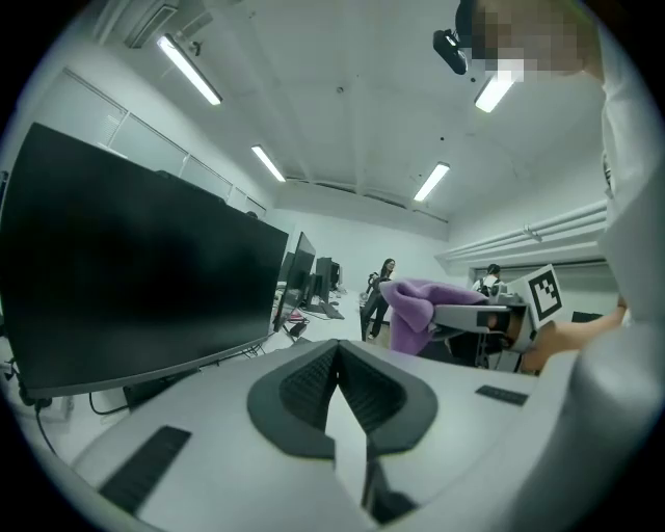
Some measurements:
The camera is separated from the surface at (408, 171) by 9.7 feet.
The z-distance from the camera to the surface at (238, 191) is 9.9 feet.
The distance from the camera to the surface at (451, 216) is 12.7 feet.
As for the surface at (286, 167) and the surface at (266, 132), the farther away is the surface at (286, 167).
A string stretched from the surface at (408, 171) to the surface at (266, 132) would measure 10.5 feet.
